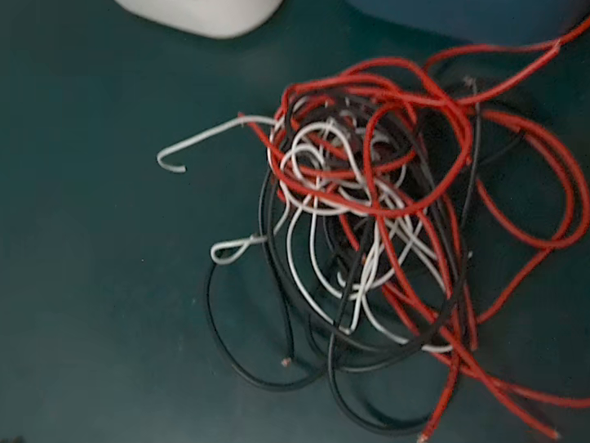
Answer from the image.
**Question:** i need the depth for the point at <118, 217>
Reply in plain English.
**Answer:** It's roughly 13.2in from the lens.

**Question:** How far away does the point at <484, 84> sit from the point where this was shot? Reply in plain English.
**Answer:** That's 11.1in.

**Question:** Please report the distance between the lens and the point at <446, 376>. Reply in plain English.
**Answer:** I'd say 10.0in.

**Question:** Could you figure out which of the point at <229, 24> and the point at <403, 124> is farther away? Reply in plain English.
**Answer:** the point at <229, 24>

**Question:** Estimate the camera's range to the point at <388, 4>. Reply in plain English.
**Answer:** I'd say 11.0in.

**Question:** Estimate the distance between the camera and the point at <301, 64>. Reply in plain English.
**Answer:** Close to 12.6in.

